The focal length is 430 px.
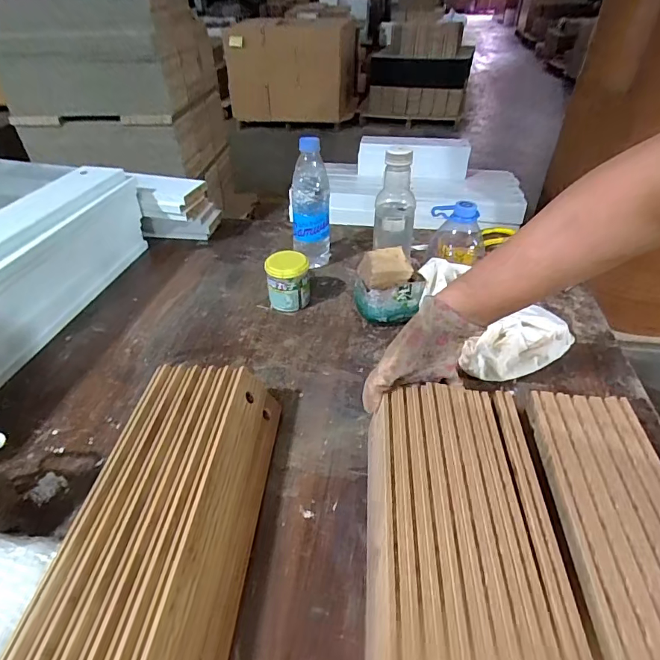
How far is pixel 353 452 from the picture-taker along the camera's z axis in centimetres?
47.7

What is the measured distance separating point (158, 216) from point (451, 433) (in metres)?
0.65

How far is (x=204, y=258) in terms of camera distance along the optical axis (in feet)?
2.59

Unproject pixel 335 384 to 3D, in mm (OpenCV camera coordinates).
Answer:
(7, 70, 551)

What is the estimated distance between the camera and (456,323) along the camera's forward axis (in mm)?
409

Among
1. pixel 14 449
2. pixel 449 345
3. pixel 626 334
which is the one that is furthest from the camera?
pixel 626 334

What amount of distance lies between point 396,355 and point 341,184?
186.7 cm

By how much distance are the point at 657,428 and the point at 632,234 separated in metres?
0.29

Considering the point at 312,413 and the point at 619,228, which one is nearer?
the point at 619,228

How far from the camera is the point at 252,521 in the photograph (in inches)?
16.03

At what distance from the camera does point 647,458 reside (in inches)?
14.93

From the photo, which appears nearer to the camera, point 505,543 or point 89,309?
point 505,543

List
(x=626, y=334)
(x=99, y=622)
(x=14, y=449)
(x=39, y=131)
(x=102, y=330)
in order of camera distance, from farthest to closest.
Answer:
(x=39, y=131)
(x=626, y=334)
(x=102, y=330)
(x=14, y=449)
(x=99, y=622)

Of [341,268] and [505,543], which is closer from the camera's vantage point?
[505,543]

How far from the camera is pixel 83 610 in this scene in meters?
0.30

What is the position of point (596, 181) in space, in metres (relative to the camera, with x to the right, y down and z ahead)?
(0.200, -0.112, 0.326)

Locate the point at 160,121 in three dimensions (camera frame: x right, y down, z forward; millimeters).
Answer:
(-708, -874, 1816)

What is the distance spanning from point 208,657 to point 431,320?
322 millimetres

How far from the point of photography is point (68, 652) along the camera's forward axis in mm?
285

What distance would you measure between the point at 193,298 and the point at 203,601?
471 millimetres

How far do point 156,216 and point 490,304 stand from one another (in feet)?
2.10

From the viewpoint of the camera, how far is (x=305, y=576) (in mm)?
380

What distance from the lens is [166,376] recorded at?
47.0cm
